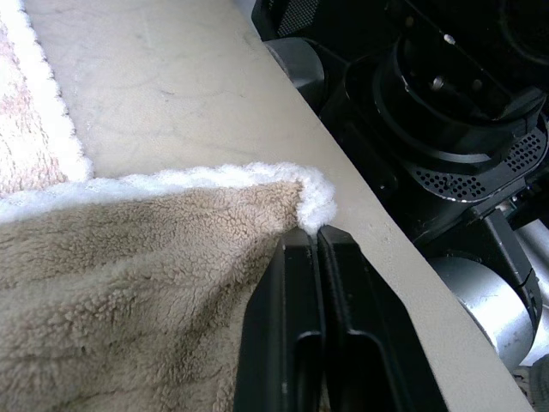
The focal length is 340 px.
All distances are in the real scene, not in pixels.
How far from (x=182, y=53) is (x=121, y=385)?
11.7 centimetres

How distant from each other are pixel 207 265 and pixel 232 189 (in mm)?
25

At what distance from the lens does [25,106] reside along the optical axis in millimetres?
105

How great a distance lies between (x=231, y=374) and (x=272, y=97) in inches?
3.86

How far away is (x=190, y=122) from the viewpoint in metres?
0.118

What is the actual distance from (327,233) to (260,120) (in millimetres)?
54

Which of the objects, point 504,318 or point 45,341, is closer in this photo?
point 45,341

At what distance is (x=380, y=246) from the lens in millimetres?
111

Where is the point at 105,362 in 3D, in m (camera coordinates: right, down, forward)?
(-0.035, 0.032, 0.069)

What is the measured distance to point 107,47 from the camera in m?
0.127

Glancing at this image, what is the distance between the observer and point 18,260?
73 millimetres

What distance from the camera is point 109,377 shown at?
0.069 metres

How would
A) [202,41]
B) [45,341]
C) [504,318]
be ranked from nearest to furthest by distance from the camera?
[45,341], [202,41], [504,318]

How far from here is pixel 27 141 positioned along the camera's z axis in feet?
0.325

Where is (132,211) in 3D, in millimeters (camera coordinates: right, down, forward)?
(-37, 1, 88)

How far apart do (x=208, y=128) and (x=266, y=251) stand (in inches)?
2.00

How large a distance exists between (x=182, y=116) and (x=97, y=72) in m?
0.035

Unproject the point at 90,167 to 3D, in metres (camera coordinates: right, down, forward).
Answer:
(-0.054, -0.012, 0.100)

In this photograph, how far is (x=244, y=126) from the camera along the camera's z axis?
122mm

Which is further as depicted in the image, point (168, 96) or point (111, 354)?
point (168, 96)

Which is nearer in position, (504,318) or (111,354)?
(111,354)

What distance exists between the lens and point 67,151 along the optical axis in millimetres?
100

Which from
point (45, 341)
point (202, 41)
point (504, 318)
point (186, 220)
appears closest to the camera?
point (45, 341)
